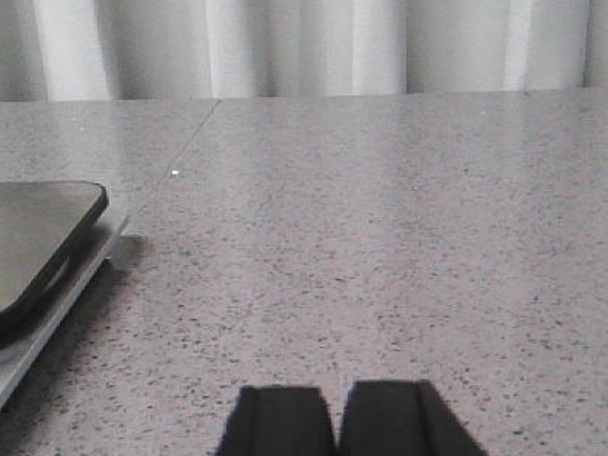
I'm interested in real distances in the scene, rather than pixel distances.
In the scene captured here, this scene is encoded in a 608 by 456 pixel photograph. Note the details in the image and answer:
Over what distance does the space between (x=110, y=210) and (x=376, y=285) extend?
0.468 ft

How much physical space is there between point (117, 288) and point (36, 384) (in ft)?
0.254

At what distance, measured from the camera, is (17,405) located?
28.6cm

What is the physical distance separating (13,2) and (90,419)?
55.3 cm

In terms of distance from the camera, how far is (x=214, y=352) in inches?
12.34

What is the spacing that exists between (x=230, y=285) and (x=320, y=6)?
1.368 ft

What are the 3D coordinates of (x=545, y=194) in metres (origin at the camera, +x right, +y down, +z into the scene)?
(0.145, -0.020, 0.453)

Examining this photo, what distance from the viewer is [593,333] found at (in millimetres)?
315

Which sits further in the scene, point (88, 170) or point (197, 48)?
point (197, 48)

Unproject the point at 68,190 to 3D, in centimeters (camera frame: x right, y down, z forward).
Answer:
(-11.9, -1.9, 38.6)

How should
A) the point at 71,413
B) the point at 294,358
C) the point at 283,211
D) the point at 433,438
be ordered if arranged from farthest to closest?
1. the point at 283,211
2. the point at 294,358
3. the point at 71,413
4. the point at 433,438

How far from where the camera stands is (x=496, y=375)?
0.291 meters

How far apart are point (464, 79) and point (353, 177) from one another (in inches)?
10.53

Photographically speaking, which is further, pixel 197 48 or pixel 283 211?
pixel 197 48

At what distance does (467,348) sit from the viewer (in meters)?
0.308

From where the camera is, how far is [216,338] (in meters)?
0.323

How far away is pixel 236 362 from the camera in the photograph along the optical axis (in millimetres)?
306

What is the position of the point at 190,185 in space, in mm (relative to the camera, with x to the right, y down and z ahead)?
(-74, -27, 494)

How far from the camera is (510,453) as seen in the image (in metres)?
0.251

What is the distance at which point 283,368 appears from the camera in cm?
30.0

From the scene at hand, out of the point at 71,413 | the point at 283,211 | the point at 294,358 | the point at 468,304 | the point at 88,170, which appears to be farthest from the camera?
the point at 88,170

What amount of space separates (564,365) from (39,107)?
0.547 meters

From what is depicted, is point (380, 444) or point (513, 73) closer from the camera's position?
point (380, 444)
